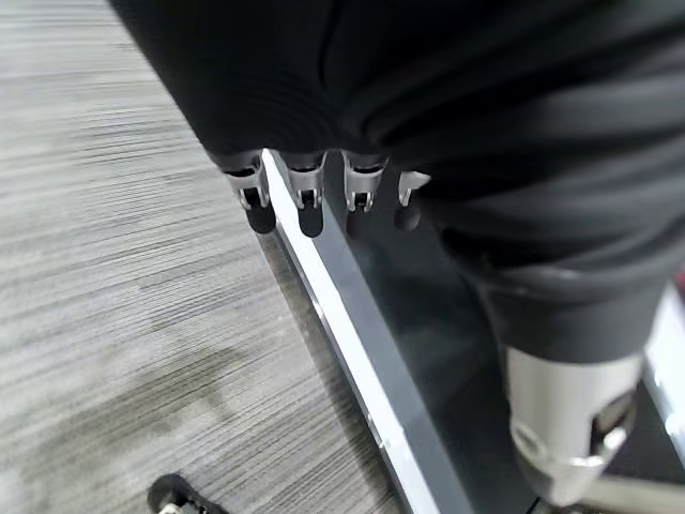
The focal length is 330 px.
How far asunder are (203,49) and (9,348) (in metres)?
0.647

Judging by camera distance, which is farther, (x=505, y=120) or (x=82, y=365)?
(x=82, y=365)

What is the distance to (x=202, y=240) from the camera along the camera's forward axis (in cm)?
64.6

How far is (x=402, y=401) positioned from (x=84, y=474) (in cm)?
48.3

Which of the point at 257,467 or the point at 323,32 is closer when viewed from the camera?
the point at 323,32

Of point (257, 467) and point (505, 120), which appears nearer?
point (505, 120)

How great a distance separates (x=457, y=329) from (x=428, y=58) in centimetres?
65.3

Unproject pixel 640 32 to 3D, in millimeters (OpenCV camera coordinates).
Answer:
(33, -28, 37)

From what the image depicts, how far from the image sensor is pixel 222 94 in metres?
0.073

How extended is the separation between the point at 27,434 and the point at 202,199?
45.7 cm

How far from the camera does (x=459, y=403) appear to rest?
23.94 inches

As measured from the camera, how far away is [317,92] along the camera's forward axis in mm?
67

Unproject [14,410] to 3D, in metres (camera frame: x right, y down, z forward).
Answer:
(-0.473, 0.188, 0.465)

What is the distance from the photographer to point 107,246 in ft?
1.889

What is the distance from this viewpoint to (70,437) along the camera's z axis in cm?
48.2

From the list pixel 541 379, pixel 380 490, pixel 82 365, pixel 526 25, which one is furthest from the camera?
pixel 380 490

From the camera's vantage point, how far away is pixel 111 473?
1.608 ft

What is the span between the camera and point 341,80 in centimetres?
6.1

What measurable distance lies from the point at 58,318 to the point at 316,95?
0.642 m

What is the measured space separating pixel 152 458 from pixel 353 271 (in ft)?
1.415

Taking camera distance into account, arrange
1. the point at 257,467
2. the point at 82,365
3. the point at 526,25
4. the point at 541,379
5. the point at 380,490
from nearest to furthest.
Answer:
1. the point at 526,25
2. the point at 541,379
3. the point at 82,365
4. the point at 257,467
5. the point at 380,490

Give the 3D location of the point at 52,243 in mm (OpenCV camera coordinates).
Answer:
(-484, -55, 544)

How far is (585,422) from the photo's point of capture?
2.51 inches
